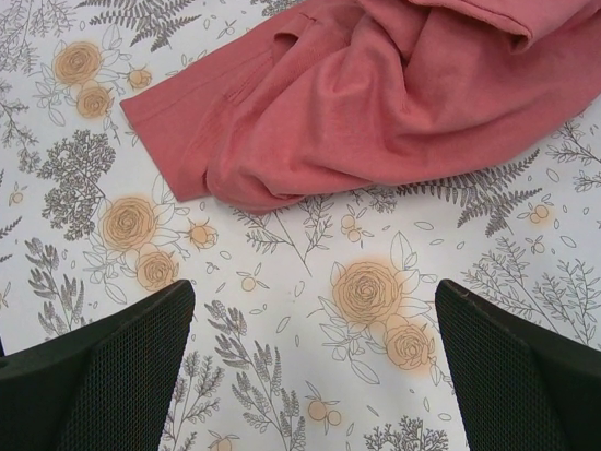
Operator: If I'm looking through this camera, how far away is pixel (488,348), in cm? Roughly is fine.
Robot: Looks like 10 cm.
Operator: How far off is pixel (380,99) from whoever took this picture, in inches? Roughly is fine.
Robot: Roughly 10 in from the viewpoint.
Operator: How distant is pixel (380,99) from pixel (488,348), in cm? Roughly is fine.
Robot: I get 18 cm.
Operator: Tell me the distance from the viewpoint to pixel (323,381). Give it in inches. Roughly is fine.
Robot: I'd say 10 in.
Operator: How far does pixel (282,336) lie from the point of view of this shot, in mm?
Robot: Roughly 269 mm from the viewpoint.
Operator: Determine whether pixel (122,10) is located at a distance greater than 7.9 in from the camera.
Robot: Yes.
